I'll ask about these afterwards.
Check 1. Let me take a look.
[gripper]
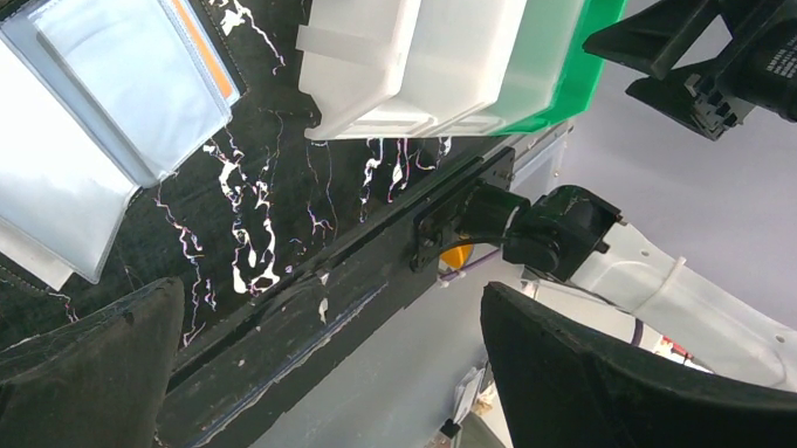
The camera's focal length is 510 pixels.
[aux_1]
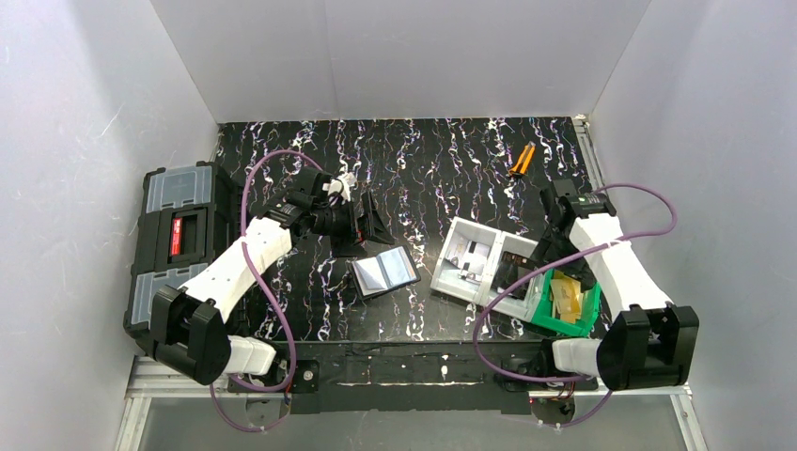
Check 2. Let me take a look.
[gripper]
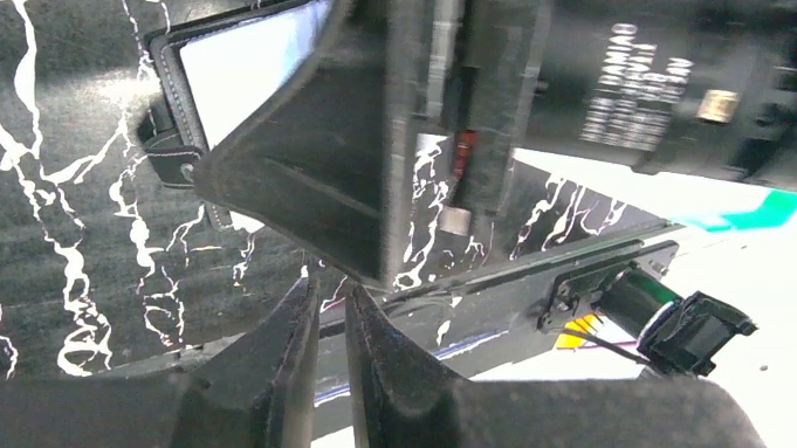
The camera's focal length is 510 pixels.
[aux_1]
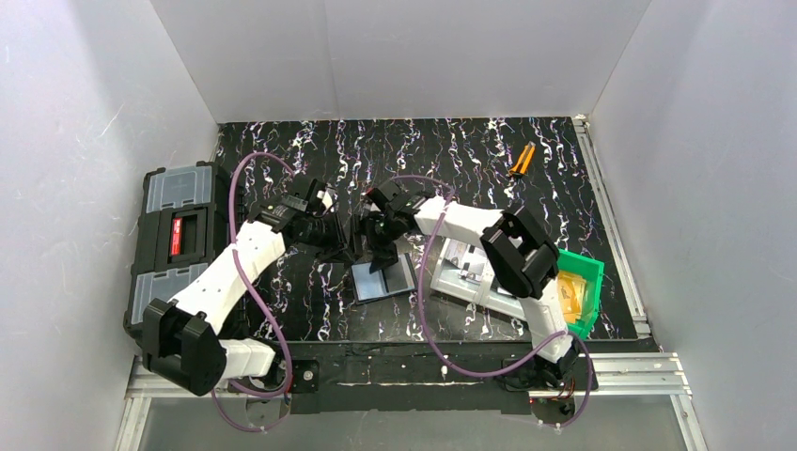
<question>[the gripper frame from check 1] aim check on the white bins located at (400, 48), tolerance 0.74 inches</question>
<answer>no</answer>
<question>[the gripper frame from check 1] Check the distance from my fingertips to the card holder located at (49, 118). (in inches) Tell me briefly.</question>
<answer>I estimate 6 inches.</answer>
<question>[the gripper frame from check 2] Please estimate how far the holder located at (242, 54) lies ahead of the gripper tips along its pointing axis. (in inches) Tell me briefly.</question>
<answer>Close to 5 inches.</answer>
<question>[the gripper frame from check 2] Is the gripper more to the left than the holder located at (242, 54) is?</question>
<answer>no</answer>
